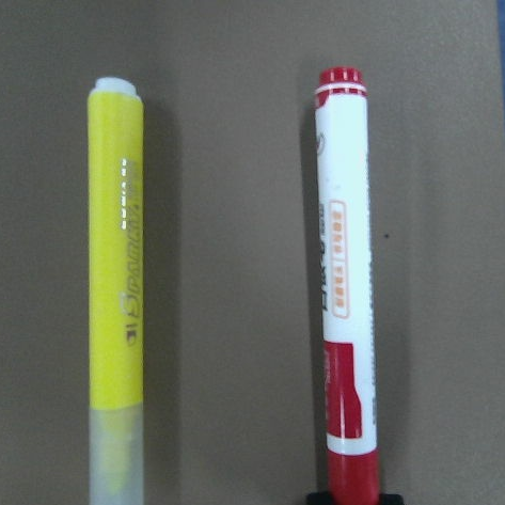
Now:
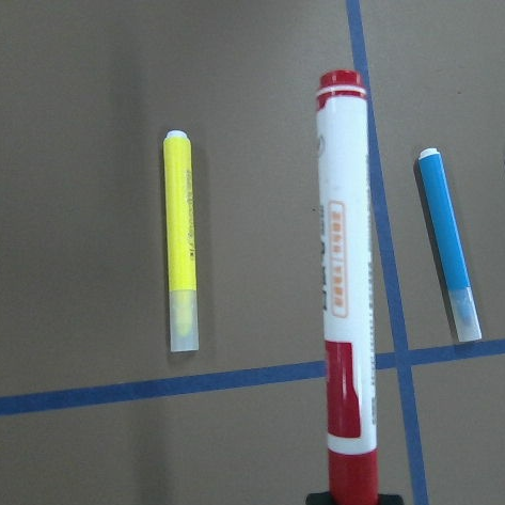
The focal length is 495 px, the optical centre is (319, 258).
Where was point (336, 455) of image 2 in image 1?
moved
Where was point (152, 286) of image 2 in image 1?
[69, 383]
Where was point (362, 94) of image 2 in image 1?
moved
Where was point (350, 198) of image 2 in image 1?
moved
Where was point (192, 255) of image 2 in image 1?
[133, 335]
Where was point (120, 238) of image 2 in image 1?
[13, 290]
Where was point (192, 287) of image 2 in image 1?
[132, 401]
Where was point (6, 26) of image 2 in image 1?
out of view
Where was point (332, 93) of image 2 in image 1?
moved
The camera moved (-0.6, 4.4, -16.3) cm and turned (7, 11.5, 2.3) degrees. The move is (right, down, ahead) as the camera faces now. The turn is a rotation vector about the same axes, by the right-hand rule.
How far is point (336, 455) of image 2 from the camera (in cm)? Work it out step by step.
In image 1: it moved, so can't triangulate
Depth ≈ 14.2 cm
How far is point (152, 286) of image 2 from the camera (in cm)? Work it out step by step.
In image 1: (69, 383)
Lens distortion: small
Without the rotation = (69, 383) rotated by (-7, -11.5, -2.3) degrees = (-80, 487)
Shift in x = -80 − 152 = -232 px
Pixels from centre = -80 − 319 = -399 px
Depth = (focal length × move right − pixels from centre × move ahead) ÷ shift = (495 × (-0.6) − (-399) × (-16.3)) ÷ (-232) = (-297 − 6503.7) ÷ (-232) = -6800.7 ÷ (-232) = 29.3 cm
